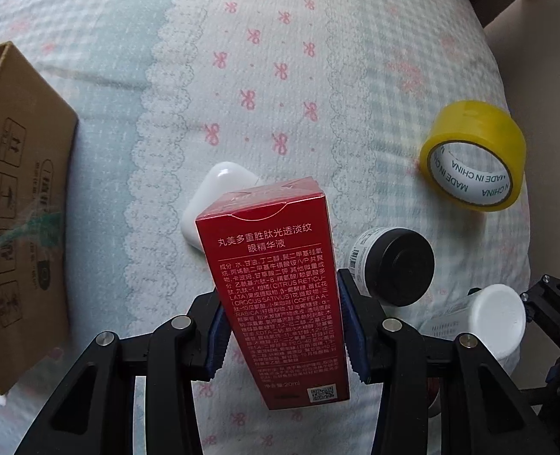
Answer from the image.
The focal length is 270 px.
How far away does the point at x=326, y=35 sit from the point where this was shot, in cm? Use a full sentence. The distance from the camera to the point at x=326, y=35 is 18.5 cm.
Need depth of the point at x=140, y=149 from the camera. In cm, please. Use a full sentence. From the lens, the point at x=140, y=149 is about 15.5 cm away.
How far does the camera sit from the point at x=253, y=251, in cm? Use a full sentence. The distance between the lens and the point at x=253, y=251 is 7.8 cm.
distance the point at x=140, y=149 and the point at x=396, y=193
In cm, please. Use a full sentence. The Euclidean distance from the point at x=140, y=149 to the point at x=396, y=193 measures 19.6 cm.
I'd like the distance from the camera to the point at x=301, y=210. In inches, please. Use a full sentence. The point at x=301, y=210 appears at a camera distance of 2.9 in.
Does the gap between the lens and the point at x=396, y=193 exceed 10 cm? Yes.
